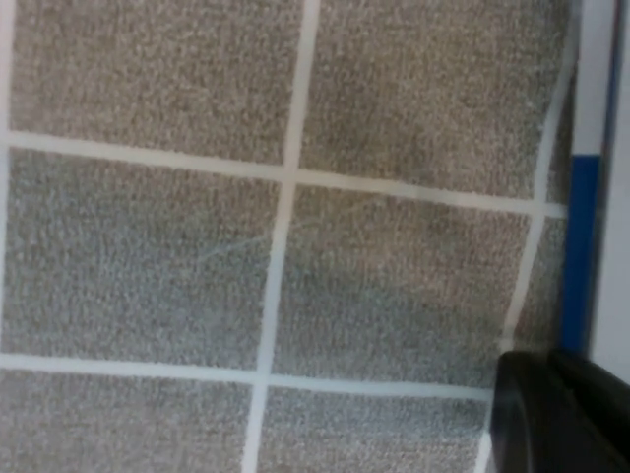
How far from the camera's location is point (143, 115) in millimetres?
110

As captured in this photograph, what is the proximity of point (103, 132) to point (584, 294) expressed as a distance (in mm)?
98

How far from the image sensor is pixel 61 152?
11.0cm

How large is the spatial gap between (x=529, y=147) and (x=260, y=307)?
63 mm

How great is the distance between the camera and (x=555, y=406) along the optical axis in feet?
0.289

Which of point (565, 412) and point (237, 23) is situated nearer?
point (565, 412)

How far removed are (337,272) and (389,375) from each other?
0.025m

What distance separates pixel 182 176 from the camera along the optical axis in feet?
0.370

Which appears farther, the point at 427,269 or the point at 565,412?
the point at 427,269

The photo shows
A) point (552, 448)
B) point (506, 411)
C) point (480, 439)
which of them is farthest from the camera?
point (480, 439)

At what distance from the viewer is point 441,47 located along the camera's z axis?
115 mm

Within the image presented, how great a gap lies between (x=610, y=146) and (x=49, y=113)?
10.4 centimetres

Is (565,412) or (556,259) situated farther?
(556,259)

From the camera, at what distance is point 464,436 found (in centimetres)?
12.9

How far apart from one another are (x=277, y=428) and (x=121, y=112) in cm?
7.0

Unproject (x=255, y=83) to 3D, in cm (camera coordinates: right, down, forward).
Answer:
(-1.0, -3.0, 11.2)

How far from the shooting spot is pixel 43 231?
11.2 centimetres

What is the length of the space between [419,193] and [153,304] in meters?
0.057

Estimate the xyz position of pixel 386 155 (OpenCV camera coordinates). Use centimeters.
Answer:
(1.5, -1.8, 11.6)

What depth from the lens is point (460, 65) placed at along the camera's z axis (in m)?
0.116

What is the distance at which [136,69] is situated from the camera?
109mm

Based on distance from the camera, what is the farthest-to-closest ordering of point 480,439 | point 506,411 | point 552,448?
point 480,439 > point 506,411 > point 552,448

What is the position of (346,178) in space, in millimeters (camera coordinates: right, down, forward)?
(7, -13, 116)
